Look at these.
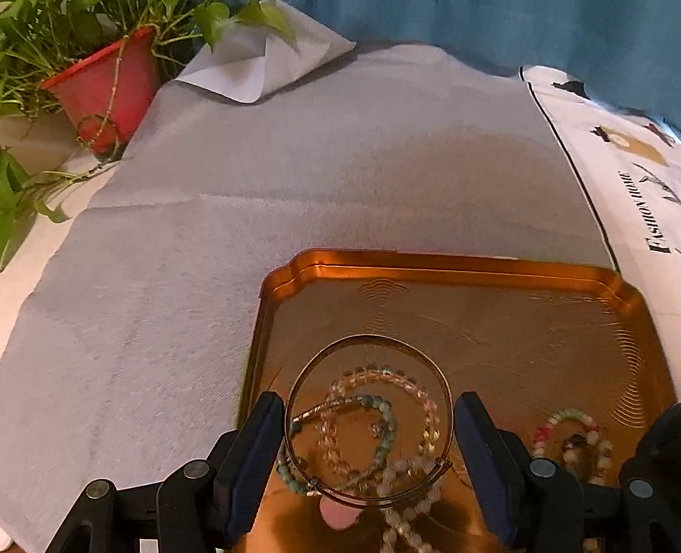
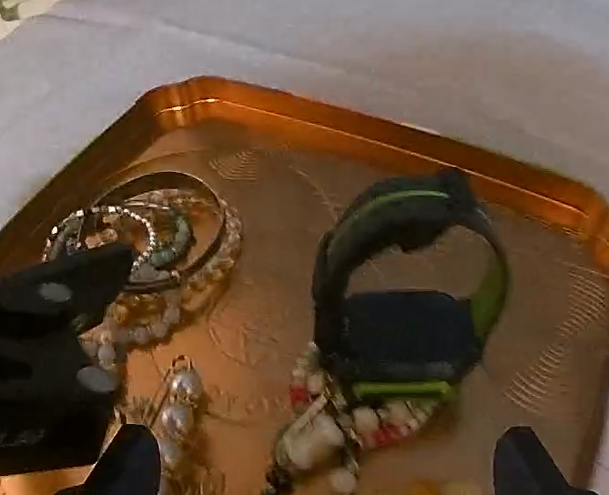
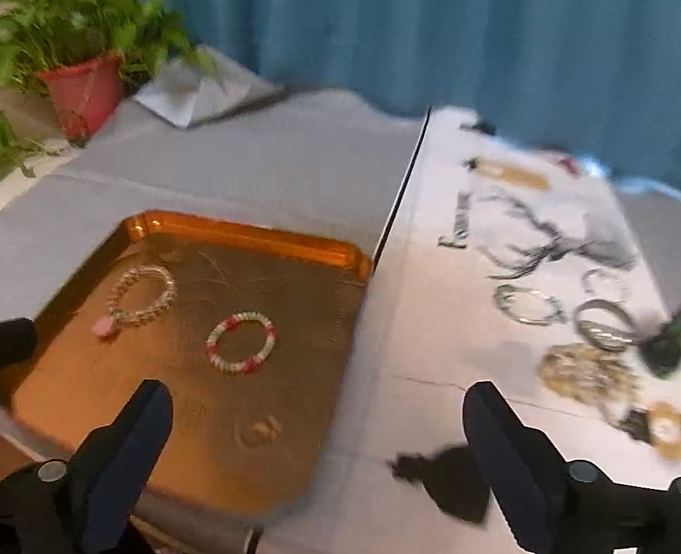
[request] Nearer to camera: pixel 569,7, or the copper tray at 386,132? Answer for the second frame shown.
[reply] Should be the copper tray at 386,132.
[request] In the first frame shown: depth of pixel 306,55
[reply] It's 395 millimetres away.
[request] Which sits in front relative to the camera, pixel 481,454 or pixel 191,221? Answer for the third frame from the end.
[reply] Pixel 481,454 is in front.
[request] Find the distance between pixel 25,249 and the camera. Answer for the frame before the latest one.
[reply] Pixel 25,249 sits about 236 millimetres away.
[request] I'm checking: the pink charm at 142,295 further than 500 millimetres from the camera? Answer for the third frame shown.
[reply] Nope.
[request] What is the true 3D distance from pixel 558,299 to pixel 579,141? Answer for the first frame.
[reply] Just about 259 millimetres.
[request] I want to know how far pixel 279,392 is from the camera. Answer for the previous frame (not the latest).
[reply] That's 186 millimetres.
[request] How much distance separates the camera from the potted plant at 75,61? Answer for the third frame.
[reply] 501 millimetres, roughly.
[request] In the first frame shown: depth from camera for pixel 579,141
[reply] That's 333 millimetres.
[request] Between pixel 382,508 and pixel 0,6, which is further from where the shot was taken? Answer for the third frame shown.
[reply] That's pixel 0,6.
